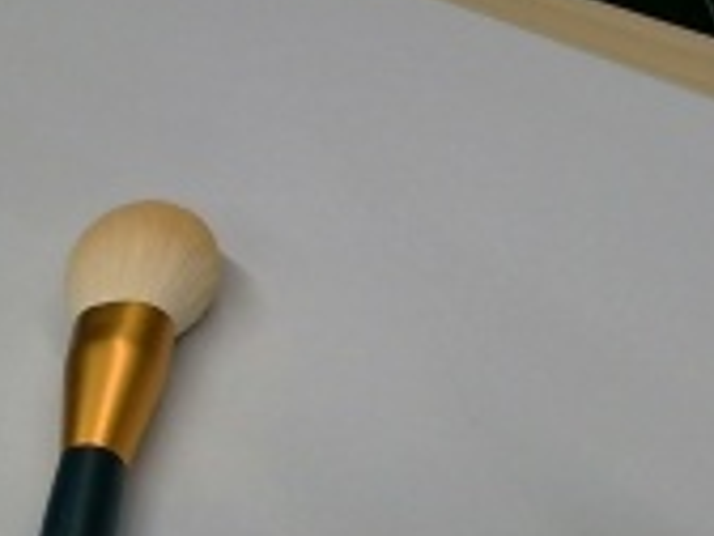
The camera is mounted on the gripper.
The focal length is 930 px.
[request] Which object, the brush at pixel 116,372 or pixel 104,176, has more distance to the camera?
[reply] Pixel 104,176.
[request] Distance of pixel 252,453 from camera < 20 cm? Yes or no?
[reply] No.
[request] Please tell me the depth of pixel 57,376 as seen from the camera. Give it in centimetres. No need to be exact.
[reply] Approximately 26 cm.
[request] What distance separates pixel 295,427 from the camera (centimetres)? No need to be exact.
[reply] Approximately 25 cm.
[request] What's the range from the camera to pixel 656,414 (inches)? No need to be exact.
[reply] Approximately 10 in.
